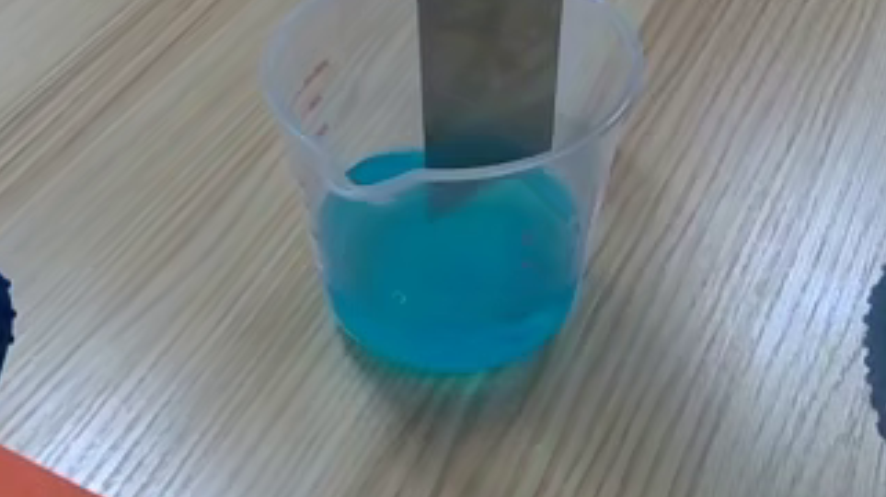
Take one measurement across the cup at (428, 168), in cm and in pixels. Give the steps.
Actual size ≈ 7.9 cm
Edges: (287, 155), (603, 186)
Size in the image = √((603 - 287)² + (186 - 155)²) = 318 px
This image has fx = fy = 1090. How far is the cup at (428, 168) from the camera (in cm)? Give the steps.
Depth = focal length × actual size / size in the image = 1090 × 7.9 / 318 = 27.1 cm
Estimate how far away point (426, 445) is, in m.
0.29
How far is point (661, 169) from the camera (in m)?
0.36
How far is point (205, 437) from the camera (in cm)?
29.9
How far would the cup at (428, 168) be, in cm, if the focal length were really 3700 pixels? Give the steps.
Depth = focal length × actual size / size in the image = 3700 × 7.9 / 318 = 91.9 cm
